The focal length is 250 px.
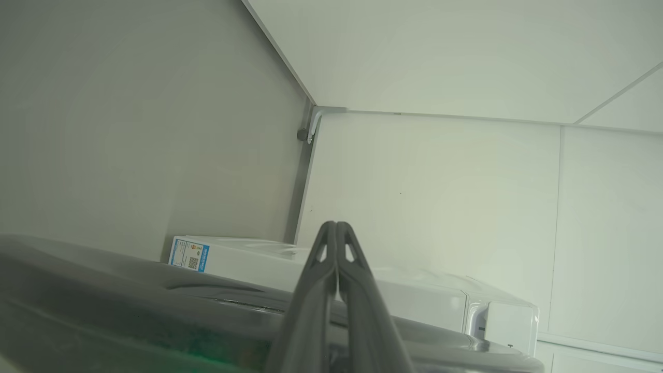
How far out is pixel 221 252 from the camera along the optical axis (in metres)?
0.56

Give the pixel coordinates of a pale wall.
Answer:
(440, 206)

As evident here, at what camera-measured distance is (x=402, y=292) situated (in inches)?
17.94

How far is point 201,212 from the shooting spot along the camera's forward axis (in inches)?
27.51

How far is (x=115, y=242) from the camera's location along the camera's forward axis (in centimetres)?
49.5

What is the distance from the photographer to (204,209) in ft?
2.31

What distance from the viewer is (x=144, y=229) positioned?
549 millimetres

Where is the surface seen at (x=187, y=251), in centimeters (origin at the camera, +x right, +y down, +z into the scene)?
(-33.7, 12.3, 58.5)

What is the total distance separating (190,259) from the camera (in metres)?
0.58

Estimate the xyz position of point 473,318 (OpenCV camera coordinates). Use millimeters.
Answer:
(252, 213, 448)

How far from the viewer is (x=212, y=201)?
0.72 metres
